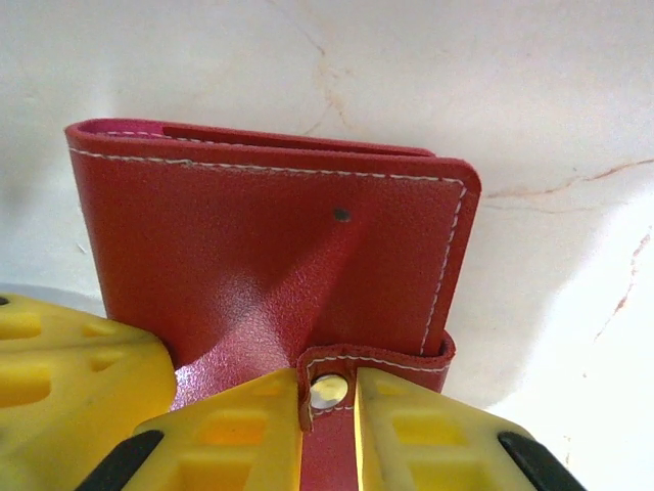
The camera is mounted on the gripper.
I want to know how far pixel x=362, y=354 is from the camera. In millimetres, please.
Estimated at 86 millimetres.
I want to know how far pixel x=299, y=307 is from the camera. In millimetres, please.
Estimated at 83 millimetres.
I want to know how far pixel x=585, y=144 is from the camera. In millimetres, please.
Estimated at 78 millimetres.
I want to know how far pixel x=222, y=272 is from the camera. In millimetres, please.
Estimated at 80 millimetres.
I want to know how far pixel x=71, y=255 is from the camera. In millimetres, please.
Estimated at 100 millimetres.
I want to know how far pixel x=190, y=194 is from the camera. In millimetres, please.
Estimated at 73 millimetres.
